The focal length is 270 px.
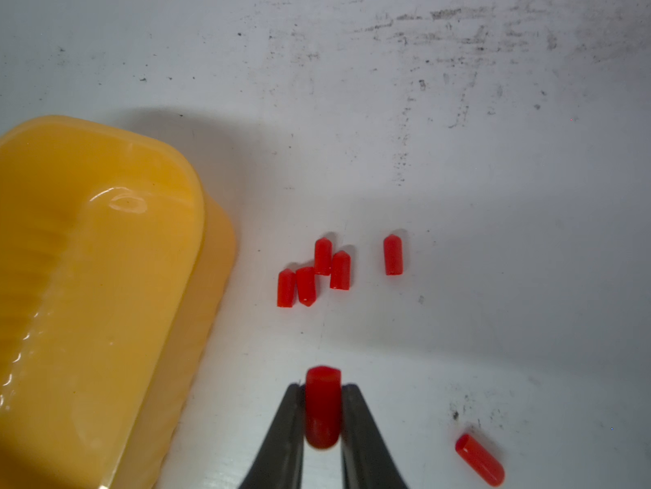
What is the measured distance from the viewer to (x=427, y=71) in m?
0.22

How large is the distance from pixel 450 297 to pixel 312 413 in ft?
0.41

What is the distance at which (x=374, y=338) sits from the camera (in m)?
0.18

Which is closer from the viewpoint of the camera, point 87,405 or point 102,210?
point 87,405

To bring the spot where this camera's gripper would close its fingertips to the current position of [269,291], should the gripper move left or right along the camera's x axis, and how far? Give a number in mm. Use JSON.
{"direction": "left", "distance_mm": 36}

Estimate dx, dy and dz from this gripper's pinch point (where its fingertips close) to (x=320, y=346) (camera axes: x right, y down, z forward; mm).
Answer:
(-1, 12, 84)

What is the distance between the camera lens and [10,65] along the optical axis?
0.870ft

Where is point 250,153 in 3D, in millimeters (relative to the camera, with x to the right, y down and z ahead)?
(-60, -67, 215)

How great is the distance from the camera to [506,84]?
0.21m

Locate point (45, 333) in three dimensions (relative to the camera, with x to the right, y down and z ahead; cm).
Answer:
(-20.9, 6.2, 19.6)

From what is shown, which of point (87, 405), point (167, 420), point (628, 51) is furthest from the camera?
point (628, 51)

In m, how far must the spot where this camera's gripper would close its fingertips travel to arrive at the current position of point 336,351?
0.08

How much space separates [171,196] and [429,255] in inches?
7.68

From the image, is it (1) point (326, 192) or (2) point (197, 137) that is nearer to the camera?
(1) point (326, 192)

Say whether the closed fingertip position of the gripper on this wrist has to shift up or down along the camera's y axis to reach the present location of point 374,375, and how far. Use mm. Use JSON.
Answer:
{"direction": "down", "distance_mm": 26}

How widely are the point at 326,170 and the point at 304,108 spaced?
5.5cm

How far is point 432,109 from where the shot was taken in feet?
0.69

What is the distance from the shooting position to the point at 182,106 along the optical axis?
23.2cm

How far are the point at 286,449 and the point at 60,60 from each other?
38.4cm

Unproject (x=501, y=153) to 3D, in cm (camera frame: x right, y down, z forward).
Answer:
(12.3, -5.9, 19.7)

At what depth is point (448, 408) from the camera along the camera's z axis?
0.17 metres

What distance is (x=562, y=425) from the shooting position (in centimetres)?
16.0

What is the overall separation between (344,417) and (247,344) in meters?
0.12

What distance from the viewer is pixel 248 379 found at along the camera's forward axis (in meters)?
0.18

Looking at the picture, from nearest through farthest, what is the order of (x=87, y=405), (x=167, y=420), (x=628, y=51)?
(x=167, y=420), (x=87, y=405), (x=628, y=51)

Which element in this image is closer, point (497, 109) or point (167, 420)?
point (167, 420)

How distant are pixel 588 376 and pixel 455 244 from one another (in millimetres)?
98
